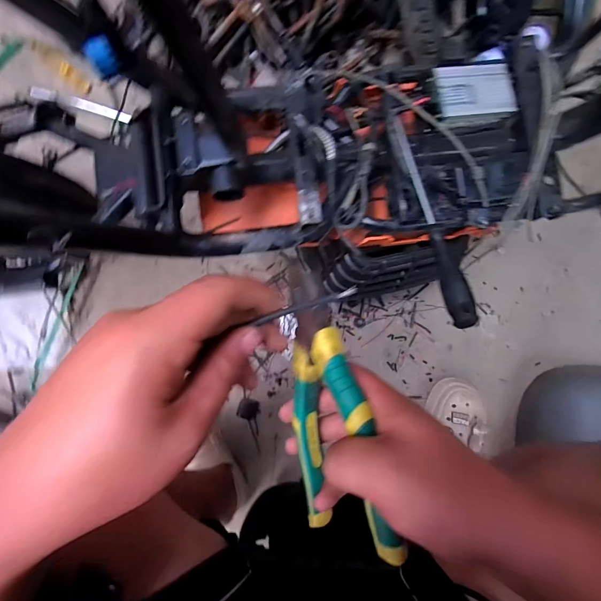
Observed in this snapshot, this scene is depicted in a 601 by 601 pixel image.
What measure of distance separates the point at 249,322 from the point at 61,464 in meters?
0.098

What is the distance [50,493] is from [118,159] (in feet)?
1.353

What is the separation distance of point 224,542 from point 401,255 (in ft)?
1.388

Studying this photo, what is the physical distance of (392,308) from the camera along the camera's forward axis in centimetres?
72.3

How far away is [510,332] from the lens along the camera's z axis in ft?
2.442

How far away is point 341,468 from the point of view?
0.606ft

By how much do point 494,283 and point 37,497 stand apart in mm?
807

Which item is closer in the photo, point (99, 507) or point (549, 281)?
point (99, 507)

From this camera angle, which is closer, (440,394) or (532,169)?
(532,169)

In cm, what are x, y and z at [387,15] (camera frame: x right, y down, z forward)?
(18.7, -61.1, 72.2)

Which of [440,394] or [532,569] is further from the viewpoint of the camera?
[440,394]

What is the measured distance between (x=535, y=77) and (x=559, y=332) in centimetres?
57.0

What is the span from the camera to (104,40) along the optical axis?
30.6 cm

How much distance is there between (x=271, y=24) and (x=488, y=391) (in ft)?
2.894

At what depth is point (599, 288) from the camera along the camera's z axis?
0.768 meters

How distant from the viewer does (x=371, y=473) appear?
179 millimetres

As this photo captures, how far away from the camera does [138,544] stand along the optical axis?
0.247 meters

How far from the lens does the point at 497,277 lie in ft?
2.409

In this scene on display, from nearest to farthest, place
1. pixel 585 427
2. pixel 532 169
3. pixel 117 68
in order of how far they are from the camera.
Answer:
pixel 117 68
pixel 532 169
pixel 585 427

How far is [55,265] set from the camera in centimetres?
44.4

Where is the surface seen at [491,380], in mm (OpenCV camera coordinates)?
(418, 177, 740)

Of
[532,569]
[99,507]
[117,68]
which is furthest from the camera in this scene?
[117,68]

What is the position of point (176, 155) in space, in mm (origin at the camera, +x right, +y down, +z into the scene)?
(-142, -166, 386)
